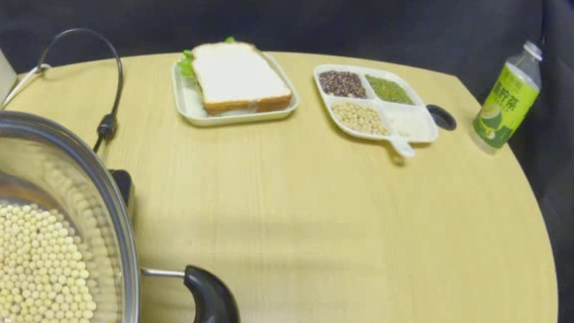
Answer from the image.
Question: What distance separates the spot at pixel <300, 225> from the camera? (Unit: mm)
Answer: 304 mm

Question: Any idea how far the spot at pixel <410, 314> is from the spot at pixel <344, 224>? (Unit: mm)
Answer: 122 mm

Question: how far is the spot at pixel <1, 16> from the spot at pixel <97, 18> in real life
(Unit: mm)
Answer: 205 mm

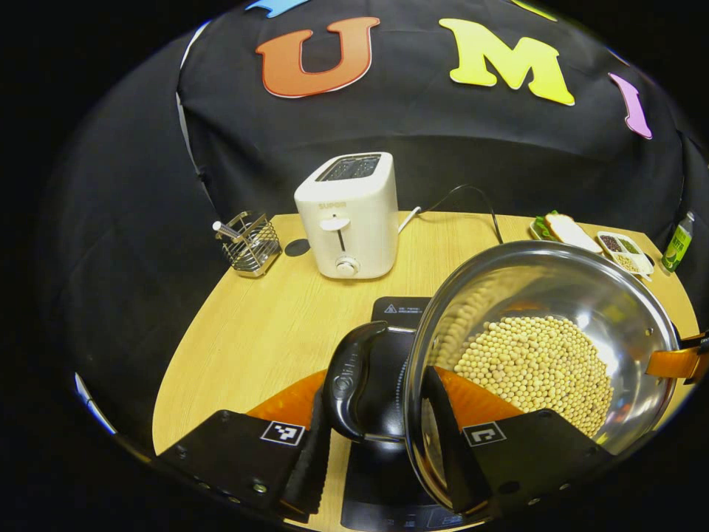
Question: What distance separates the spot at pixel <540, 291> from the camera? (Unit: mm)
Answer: 176 mm

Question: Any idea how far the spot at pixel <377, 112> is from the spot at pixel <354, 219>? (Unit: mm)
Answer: 338 mm

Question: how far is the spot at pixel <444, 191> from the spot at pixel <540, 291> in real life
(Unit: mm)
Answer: 393 mm

